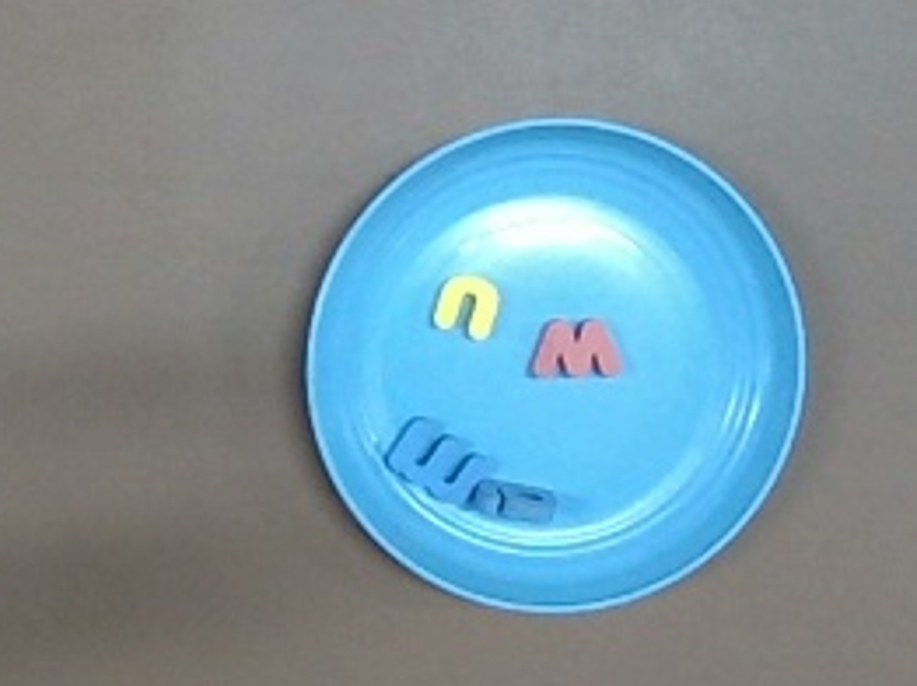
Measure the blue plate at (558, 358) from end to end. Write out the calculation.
Actual size ≈ 19.6 cm
Endpoints: (309, 365), (803, 365)
Size in the image = 803 − 309 = 494 px
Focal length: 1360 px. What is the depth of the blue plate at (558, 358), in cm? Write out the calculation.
Distance from the camera = focal length × actual size ÷ size in the image = 1360 × 19.6 ÷ 494 = 54.0 cm
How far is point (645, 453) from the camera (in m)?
0.558
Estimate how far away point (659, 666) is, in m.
0.572
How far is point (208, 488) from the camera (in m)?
0.563
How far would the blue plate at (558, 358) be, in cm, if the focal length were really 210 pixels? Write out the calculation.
Distance from the camera = focal length × actual size ÷ size in the image = 210 × 19.6 ÷ 494 = 8.3 cm
